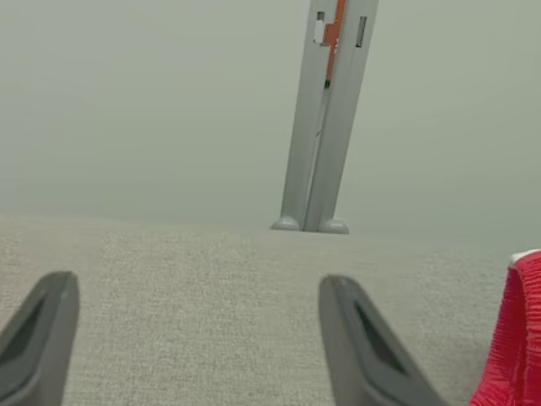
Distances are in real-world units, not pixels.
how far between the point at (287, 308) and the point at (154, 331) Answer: 84 mm
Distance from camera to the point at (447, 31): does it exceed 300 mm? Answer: yes
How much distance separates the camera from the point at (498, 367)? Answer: 305 mm
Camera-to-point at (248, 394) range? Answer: 289 mm
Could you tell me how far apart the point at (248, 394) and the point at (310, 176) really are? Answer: 541 mm
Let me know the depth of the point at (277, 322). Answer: 349 mm
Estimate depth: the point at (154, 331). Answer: 324 mm
